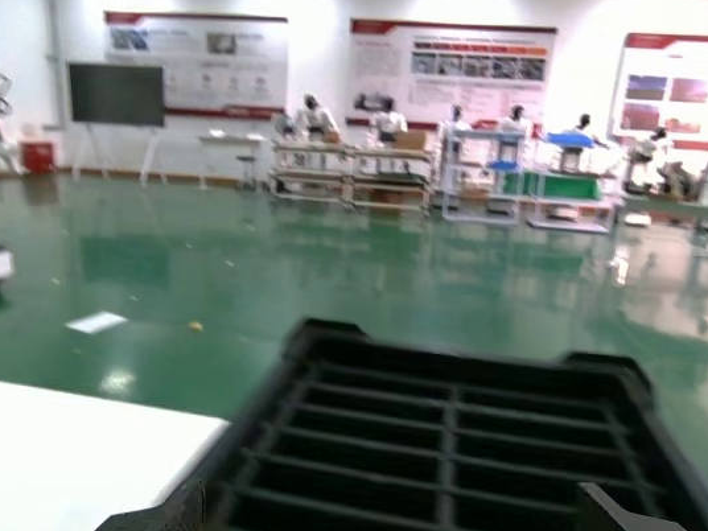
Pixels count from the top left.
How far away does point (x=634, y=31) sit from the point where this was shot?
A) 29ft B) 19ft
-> B)
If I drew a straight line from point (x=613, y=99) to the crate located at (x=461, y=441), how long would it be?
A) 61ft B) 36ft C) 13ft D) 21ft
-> D)
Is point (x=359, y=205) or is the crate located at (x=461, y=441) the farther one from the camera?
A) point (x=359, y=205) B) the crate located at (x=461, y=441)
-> A)
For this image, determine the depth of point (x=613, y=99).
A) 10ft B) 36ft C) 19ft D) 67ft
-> C)
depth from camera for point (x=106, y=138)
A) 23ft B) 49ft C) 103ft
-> A)
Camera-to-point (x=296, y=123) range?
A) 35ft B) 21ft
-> B)
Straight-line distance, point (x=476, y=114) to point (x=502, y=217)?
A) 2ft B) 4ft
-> B)
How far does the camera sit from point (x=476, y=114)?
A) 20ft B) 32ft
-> A)
